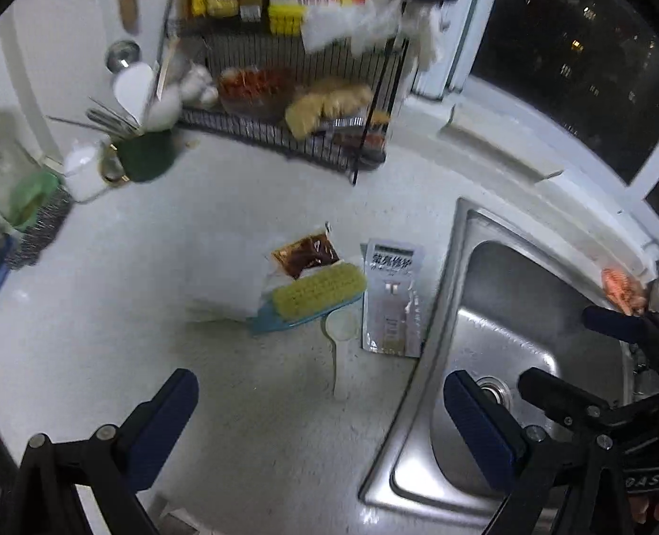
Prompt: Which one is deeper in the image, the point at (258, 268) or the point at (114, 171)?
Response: The point at (114, 171) is more distant.

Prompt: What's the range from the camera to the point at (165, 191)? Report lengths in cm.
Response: 32.9 cm from the camera.

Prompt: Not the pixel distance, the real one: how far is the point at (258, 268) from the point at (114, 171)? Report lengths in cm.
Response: Best guess: 28.3 cm.

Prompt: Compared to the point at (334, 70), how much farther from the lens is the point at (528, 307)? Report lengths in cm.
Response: Roughly 5.8 cm.

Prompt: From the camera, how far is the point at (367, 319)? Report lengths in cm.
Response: It's 26.3 cm away.

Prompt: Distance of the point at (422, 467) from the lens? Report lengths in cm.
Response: It's roughly 19.5 cm from the lens.

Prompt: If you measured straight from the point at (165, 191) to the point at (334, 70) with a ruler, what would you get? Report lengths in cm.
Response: 29.6 cm

